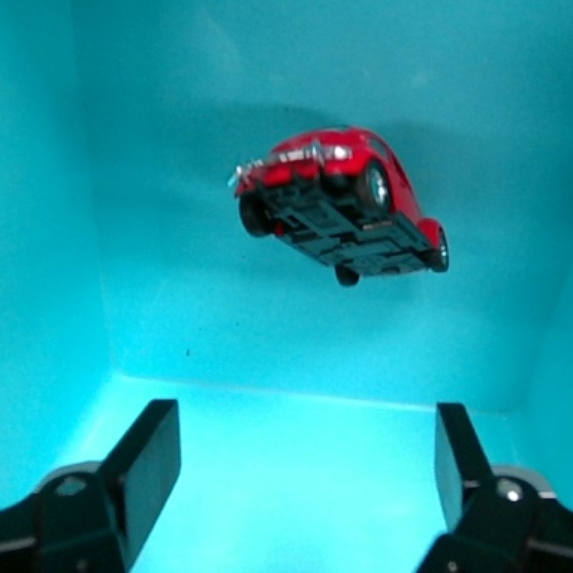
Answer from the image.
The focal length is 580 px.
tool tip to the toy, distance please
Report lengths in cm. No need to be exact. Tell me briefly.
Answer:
The gap is 7 cm.
